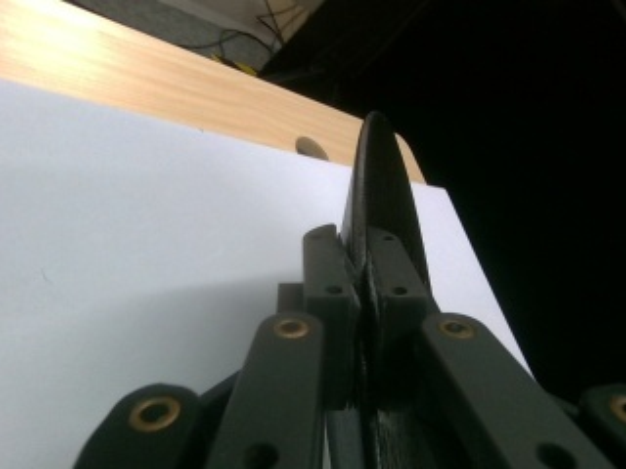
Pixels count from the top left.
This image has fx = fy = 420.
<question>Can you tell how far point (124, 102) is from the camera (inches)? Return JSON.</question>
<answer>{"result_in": 11.3}</answer>
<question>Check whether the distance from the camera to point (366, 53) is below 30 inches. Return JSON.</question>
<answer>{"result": false}</answer>
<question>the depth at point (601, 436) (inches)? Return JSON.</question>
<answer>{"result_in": 2.1}</answer>
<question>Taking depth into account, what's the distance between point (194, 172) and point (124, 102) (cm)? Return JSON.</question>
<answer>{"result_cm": 7.6}</answer>
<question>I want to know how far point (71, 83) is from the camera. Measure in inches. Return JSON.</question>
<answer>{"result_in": 10.3}</answer>
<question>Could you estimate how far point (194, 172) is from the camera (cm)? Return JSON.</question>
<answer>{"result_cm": 27.0}</answer>
